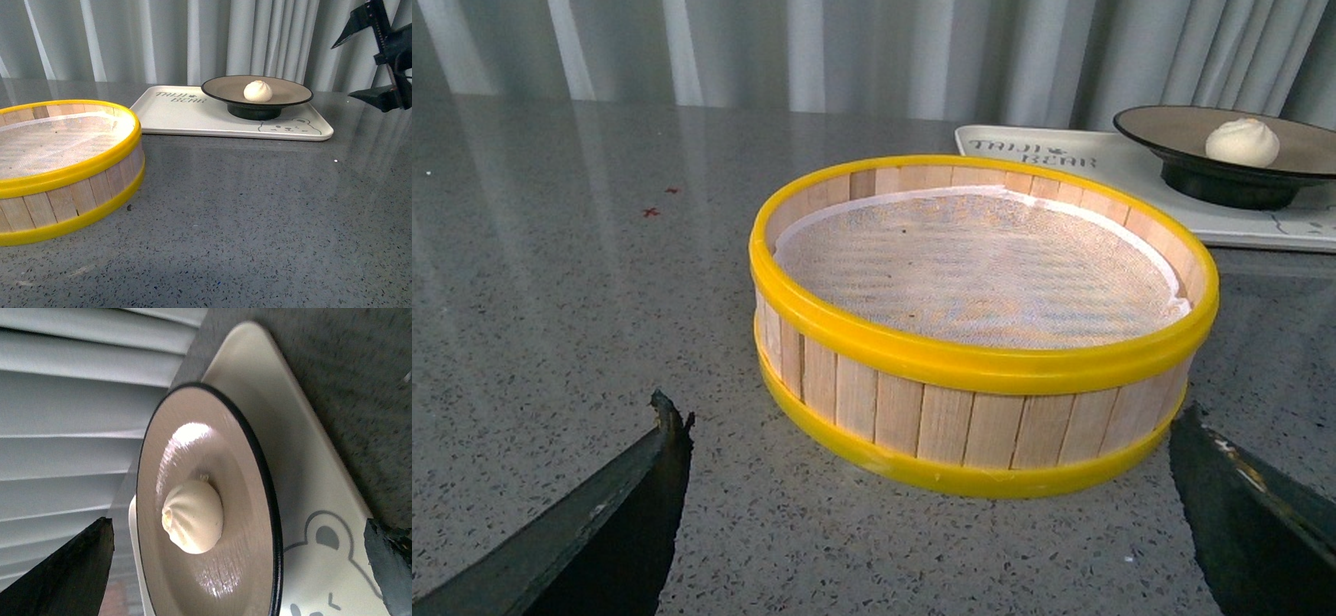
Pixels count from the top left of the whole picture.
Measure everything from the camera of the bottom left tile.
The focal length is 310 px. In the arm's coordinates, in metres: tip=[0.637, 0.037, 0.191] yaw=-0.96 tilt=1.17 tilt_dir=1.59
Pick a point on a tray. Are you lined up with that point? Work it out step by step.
Tray: pixel (299, 492)
Going straight down, the gripper lands at: (402, 509)
Offset right in the picture ~ -0.060 m
Offset up in the picture ~ 0.002 m
Picture right, in the arm's axes = (cos(yaw), sin(yaw)) = (cos(-0.96), sin(-0.96)) = (0.574, -0.819)
Picture up, in the arm's axes = (-sin(yaw), cos(yaw)) = (0.819, 0.574)
Move = offset right * picture right + offset up * picture up = -0.060 * (0.574, -0.819) + 0.002 * (0.819, 0.574) = (-0.033, 0.050) m
Goal = tip + move = (0.637, 0.037) + (-0.033, 0.050) = (0.604, 0.087) m
Distance to move = sqrt((-0.033)**2 + 0.050**2) = 0.060 m
Lined up (within 0.02 m)? 0.060 >= 0.02, so no
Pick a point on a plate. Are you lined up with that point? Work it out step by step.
Plate: pixel (221, 593)
Going straight down, the gripper lands at: (402, 509)
Offset right in the picture ~ -0.117 m
Offset up in the picture ~ -0.080 m
Picture right, in the arm's axes = (cos(yaw), sin(yaw)) = (cos(-0.96), sin(-0.96)) = (0.574, -0.819)
Picture up, in the arm's axes = (-sin(yaw), cos(yaw)) = (0.819, 0.574)
Move = offset right * picture right + offset up * picture up = -0.117 * (0.574, -0.819) + (-0.080) * (0.819, 0.574) = (-0.133, 0.050) m
Goal = tip + move = (0.637, 0.037) + (-0.133, 0.050) = (0.504, 0.087) m
Distance to move = sqrt((-0.133)**2 + 0.050**2) = 0.142 m
Lined up (within 0.02 m)? 0.142 >= 0.02, so no
